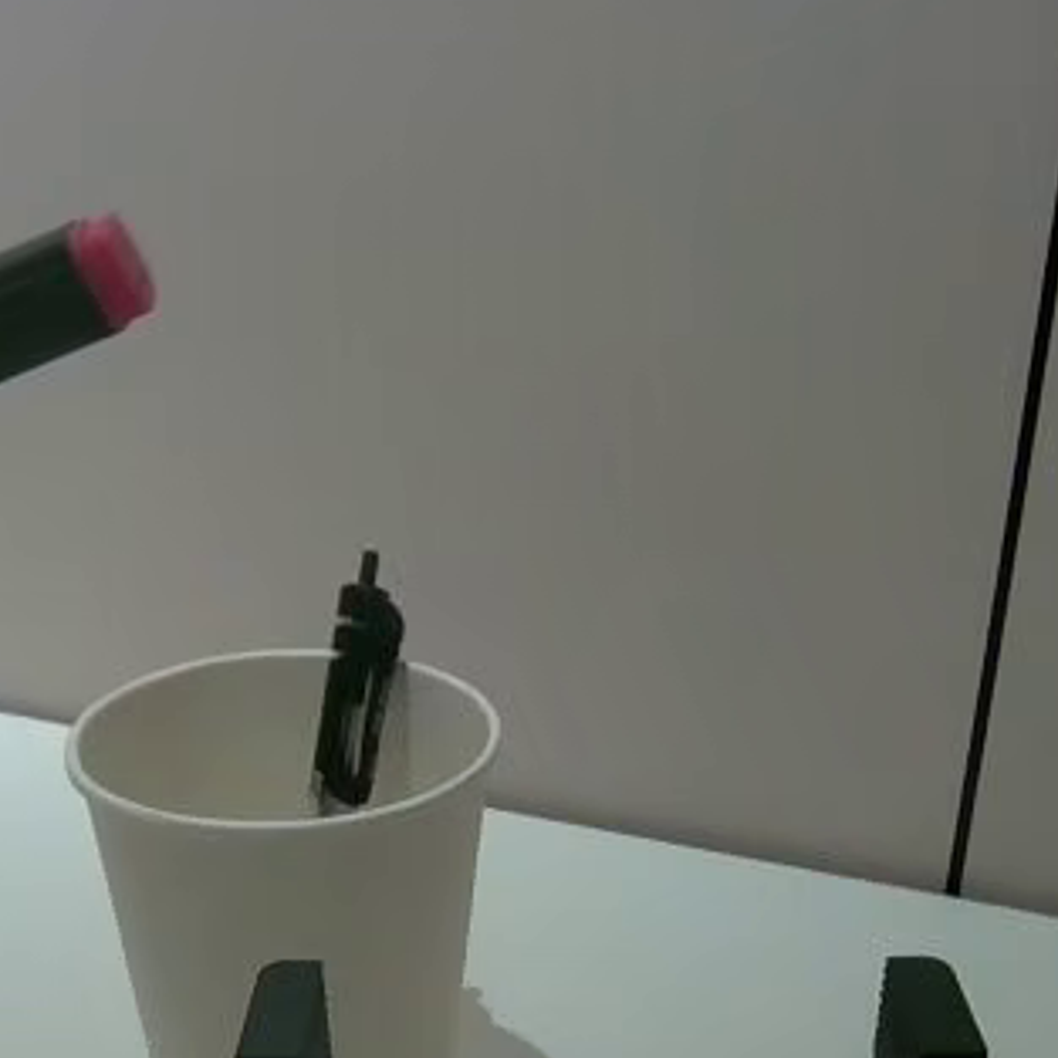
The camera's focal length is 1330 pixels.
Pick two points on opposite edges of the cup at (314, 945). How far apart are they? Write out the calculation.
Actual span ≈ 7.1 cm
Opposite edges: (116, 918), (461, 966)
Span in the image = √((461 - 116)² + (966 - 918)²) = 348 px
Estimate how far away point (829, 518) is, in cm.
40.8
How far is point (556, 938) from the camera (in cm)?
41.1
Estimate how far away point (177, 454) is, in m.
0.483
